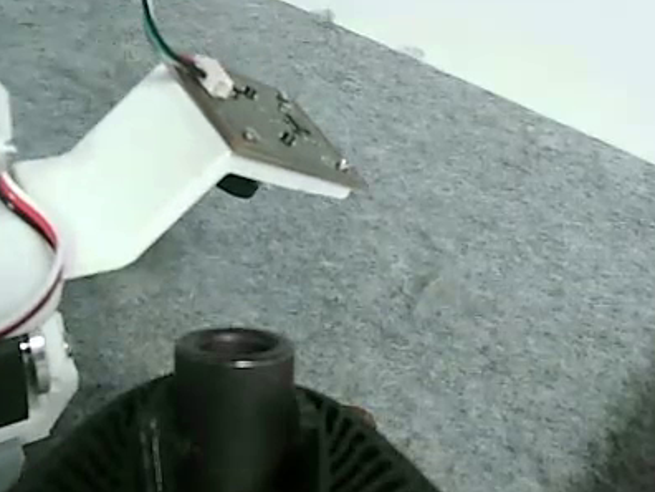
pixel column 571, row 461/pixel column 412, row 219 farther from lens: pixel column 412, row 219
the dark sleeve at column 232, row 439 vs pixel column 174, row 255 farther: pixel column 174, row 255
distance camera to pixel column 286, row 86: 39.9 centimeters
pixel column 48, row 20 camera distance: 39.5 centimeters
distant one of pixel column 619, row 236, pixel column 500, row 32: pixel column 500, row 32
